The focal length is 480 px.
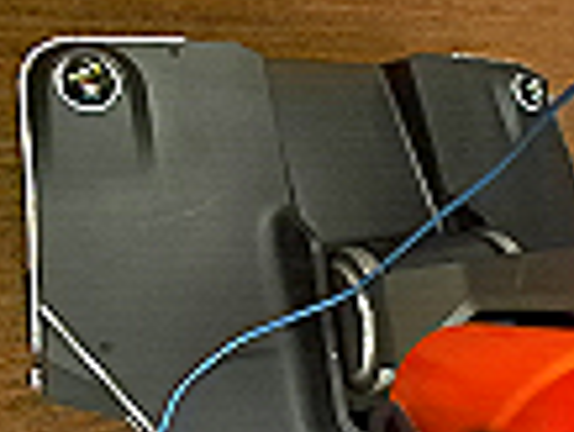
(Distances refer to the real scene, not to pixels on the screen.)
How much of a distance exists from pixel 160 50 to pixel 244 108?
98mm

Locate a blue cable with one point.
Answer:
(439,218)

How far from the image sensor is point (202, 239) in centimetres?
44.1

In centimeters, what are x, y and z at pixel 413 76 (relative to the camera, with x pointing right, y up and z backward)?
(15.8, 17.4, -58.7)

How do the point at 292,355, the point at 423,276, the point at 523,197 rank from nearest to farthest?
the point at 423,276
the point at 292,355
the point at 523,197

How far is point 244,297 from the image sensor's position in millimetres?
431

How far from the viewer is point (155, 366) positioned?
397mm

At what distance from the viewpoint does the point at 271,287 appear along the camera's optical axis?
1.441 feet

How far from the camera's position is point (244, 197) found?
0.46m

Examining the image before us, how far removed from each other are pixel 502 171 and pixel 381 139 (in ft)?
0.53

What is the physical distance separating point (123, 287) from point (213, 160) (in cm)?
14.2

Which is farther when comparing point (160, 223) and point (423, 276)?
point (160, 223)

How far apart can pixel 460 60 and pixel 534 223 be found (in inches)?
9.25

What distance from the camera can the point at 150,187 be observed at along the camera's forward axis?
1.459 ft

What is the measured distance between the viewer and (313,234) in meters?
0.42

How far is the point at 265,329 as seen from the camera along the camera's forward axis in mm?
390

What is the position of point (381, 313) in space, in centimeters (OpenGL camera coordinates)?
(7.4, -7.6, -36.4)
